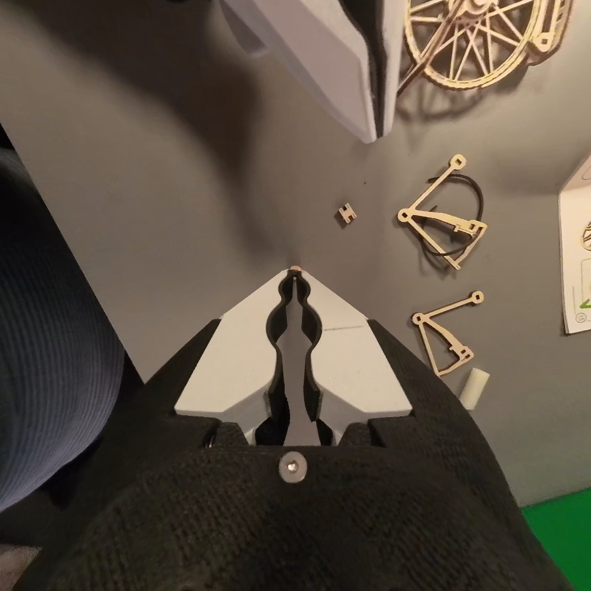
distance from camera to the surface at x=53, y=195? Roughly 6.1 in from the viewpoint.
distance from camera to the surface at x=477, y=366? Roughly 6.6 in from the viewpoint.
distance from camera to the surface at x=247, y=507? Roughly 1.8 in from the viewpoint.
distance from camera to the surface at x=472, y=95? Roughly 5.4 in from the viewpoint.
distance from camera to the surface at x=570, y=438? Roughly 6.9 in from the viewpoint.
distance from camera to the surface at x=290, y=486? Roughly 1.9 in from the viewpoint.
